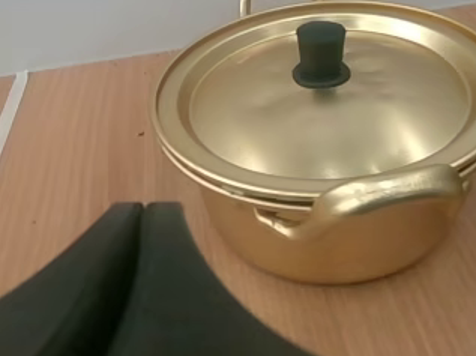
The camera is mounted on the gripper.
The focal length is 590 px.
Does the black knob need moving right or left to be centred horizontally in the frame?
Left.

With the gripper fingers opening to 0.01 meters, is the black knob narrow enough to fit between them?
No.

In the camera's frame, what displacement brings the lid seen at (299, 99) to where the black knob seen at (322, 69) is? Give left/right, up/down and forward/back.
Right by 0.011 meters, up by 0.014 meters, forward by 0.003 meters.

